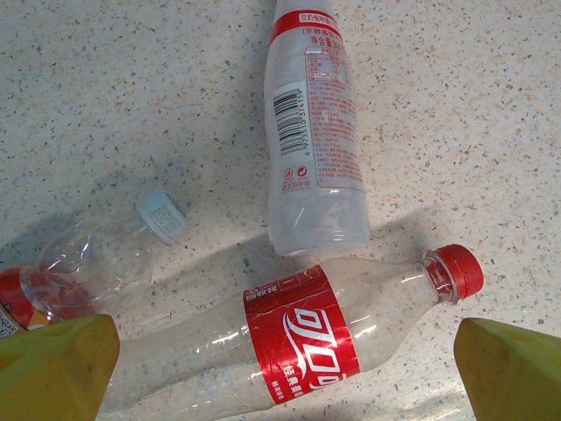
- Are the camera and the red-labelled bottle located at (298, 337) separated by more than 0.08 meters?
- Yes
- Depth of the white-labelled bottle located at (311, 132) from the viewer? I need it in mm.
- The depth is 178 millimeters.
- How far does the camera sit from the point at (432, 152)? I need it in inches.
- Approximately 9.2 inches.
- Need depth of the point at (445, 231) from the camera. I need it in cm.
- Looks like 22.7 centimeters.
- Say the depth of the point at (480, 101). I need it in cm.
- Approximately 23.8 centimeters.
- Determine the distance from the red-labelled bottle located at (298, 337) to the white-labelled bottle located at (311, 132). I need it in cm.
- About 10.2 centimeters apart.
